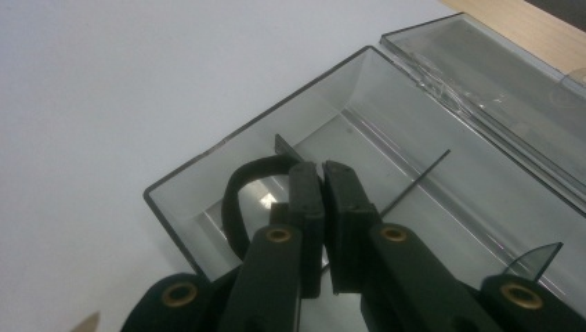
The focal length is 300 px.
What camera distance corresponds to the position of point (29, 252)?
0.458 feet

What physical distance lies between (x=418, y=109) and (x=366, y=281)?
105mm

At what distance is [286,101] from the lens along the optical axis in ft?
0.423

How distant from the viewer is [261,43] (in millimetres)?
206

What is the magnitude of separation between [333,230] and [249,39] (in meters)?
0.169

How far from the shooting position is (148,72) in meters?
0.190

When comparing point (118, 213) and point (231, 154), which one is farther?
point (118, 213)

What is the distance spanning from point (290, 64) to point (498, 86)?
139mm

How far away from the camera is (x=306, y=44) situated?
0.207 metres

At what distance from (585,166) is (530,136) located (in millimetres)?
33

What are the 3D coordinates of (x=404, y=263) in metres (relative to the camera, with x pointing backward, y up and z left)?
(-0.061, -0.020, -0.023)

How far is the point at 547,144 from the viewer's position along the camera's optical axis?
0.181m

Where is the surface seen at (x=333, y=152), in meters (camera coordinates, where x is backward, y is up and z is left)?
(-0.168, 0.008, -0.024)

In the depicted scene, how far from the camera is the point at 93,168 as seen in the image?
0.160 m

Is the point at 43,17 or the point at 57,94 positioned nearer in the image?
the point at 57,94

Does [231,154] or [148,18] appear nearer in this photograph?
[231,154]

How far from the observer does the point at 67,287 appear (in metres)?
0.134

